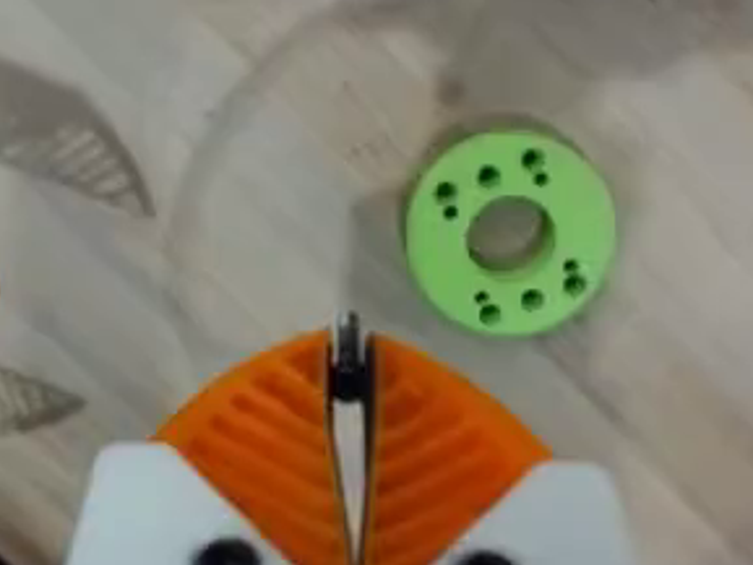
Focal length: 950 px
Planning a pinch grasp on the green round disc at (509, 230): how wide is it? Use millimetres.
about 88 millimetres
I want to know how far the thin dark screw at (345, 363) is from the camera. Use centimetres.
about 19.0 centimetres
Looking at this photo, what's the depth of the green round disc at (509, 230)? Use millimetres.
about 421 millimetres
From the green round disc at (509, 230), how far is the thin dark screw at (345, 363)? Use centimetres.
about 24.8 centimetres
